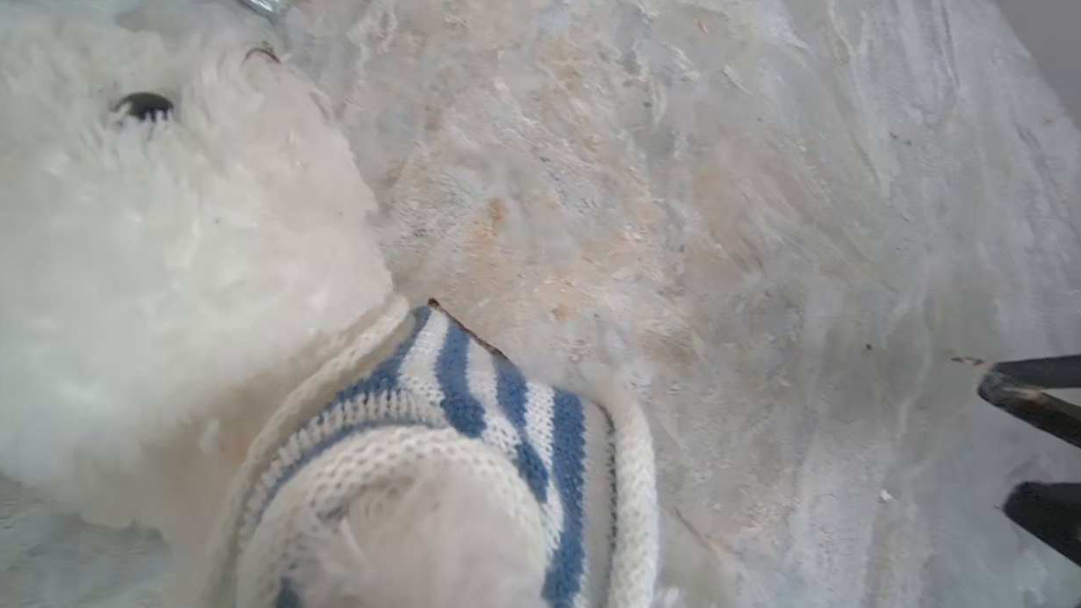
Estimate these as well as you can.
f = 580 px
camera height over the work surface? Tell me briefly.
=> It's 27.7 centimetres up.
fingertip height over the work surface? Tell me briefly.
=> The drop is 17.4 centimetres.
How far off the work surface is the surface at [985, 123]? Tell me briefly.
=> It's 0.0 centimetres up.
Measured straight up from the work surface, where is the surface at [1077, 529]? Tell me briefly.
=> It's 14.3 centimetres up.
